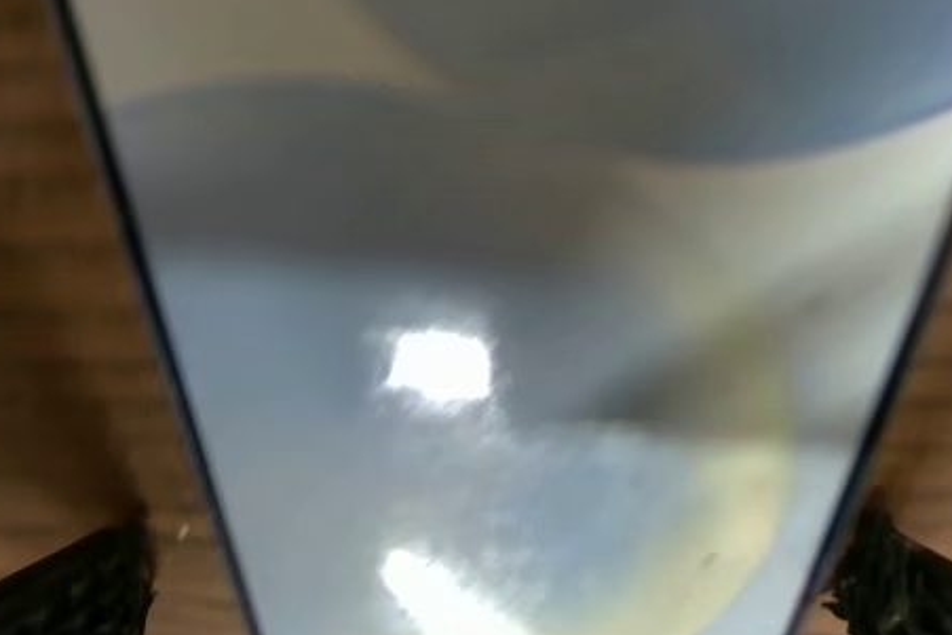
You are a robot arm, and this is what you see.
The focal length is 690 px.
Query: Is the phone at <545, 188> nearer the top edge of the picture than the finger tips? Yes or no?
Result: Yes.
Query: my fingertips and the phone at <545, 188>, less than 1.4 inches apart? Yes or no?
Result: No.
